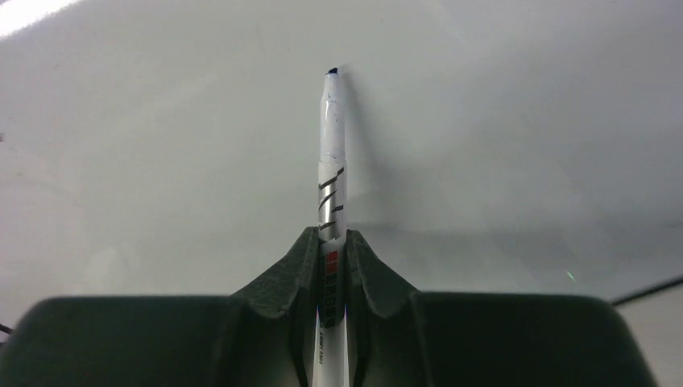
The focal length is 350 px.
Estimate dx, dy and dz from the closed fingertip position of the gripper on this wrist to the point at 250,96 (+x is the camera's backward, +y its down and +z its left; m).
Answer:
(-0.012, -0.063, 0.038)

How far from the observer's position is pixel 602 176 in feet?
0.451

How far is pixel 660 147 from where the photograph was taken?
123mm

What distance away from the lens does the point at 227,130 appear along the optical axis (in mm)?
170

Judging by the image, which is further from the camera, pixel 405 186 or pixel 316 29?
pixel 405 186

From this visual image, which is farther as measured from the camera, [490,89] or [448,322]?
[490,89]

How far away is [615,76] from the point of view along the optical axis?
0.390 ft

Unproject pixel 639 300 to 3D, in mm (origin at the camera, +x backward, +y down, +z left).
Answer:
(-151, 47, -131)

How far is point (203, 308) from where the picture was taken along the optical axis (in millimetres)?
32

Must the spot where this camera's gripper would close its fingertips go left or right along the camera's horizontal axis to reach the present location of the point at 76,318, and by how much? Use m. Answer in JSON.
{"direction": "left", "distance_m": 0.021}

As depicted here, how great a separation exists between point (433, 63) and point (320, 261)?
91 mm

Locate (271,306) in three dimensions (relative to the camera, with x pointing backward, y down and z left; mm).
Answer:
(-71, 23, 14)

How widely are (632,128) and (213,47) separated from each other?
169 mm

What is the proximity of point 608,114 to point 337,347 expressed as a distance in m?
0.127

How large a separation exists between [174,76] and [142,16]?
0.027 meters

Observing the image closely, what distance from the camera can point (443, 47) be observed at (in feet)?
0.453

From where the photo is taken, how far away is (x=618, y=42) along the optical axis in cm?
11.4

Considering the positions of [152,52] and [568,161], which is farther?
[152,52]

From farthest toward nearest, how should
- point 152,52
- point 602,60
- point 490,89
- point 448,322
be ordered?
point 152,52
point 490,89
point 602,60
point 448,322

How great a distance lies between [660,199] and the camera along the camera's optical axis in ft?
0.434

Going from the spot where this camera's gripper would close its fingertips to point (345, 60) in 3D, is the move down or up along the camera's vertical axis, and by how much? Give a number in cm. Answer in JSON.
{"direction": "up", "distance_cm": 7.4}

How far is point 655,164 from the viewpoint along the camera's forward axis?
0.127 meters

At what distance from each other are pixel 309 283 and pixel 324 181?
1.70 inches

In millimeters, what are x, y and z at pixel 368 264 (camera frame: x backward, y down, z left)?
(-100, 20, -8)

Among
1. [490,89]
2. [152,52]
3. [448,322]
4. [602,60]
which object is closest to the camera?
[448,322]

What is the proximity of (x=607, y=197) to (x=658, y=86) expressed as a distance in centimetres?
4.5

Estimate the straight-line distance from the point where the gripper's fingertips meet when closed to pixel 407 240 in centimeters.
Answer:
4.5
